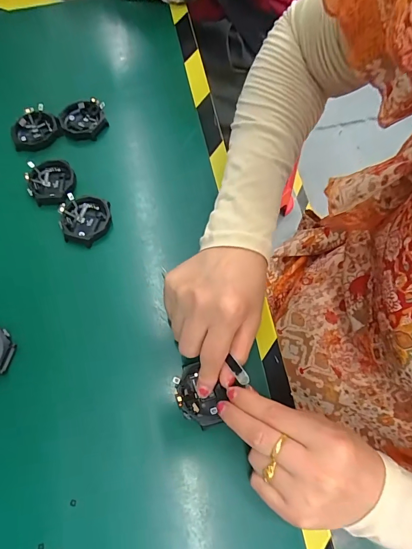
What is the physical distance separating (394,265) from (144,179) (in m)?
0.249

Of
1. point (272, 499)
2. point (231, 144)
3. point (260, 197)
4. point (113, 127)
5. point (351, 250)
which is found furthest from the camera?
point (113, 127)

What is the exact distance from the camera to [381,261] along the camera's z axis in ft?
0.884

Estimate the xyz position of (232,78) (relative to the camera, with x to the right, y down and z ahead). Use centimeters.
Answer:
(3.9, -35.0, 69.3)

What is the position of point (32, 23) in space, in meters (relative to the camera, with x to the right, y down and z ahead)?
(-0.245, -0.339, 0.499)

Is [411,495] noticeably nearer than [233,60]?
Yes

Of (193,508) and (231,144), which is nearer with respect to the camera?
(193,508)

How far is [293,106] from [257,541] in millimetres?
343

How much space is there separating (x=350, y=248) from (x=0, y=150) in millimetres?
507

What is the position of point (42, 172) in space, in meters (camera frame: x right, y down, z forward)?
(-0.178, -0.106, 0.362)

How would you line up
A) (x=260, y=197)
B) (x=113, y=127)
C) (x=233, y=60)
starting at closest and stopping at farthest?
1. (x=260, y=197)
2. (x=113, y=127)
3. (x=233, y=60)

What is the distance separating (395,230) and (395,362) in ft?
0.307

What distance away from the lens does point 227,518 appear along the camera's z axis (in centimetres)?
22.1

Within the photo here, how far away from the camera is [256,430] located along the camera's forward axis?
0.689 ft

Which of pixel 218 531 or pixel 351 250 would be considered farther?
pixel 351 250

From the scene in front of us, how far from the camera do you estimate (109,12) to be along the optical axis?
50.4cm

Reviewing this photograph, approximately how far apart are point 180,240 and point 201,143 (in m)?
0.125

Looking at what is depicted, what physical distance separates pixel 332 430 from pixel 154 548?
153mm

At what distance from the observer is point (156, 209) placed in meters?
0.352

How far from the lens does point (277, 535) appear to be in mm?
219

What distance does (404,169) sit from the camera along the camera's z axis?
9.24 inches

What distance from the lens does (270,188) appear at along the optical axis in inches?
11.71

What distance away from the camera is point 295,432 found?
205 millimetres
